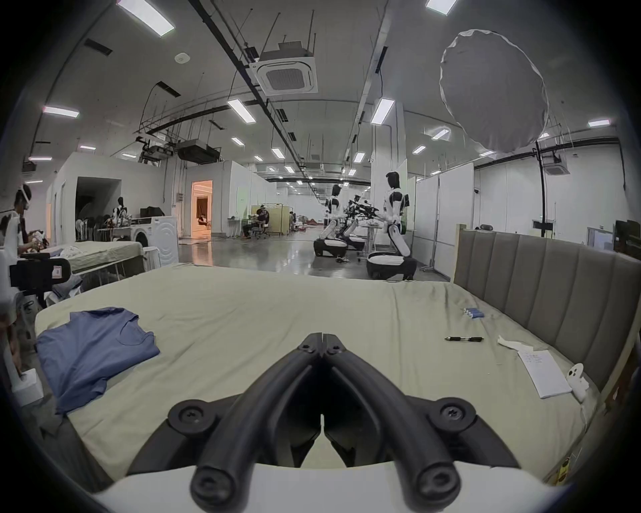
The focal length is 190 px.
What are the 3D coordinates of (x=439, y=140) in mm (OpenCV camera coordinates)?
(5185, -5083, 6193)

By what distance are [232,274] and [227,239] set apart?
20.997 ft

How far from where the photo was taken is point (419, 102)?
4472 mm

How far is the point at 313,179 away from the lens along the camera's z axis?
321.80 inches

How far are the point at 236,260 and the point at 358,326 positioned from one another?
3.572m

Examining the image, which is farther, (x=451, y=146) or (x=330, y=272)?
(x=451, y=146)

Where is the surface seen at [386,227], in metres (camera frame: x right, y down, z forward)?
(0.951, -0.420, 2.602)

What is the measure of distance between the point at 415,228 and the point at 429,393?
4281mm

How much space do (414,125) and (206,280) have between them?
8.429 meters

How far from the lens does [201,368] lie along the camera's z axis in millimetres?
316

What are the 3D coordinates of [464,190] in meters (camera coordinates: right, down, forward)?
(2.075, -0.958, 2.126)

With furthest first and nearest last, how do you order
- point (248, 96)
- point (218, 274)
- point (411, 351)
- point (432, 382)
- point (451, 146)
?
point (451, 146), point (248, 96), point (218, 274), point (411, 351), point (432, 382)

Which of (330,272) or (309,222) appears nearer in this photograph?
(330,272)

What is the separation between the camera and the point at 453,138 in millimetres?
5802

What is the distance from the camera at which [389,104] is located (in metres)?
3.017

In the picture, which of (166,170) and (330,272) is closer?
(330,272)

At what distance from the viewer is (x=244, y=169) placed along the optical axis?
24.237 feet

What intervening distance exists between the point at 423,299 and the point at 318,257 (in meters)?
3.435

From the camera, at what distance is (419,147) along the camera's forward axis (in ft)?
22.841

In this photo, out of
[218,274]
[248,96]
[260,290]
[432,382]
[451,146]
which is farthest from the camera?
[451,146]

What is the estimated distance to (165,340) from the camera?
14.43 inches

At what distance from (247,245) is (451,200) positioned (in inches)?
206.29

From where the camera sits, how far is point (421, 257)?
11.784ft
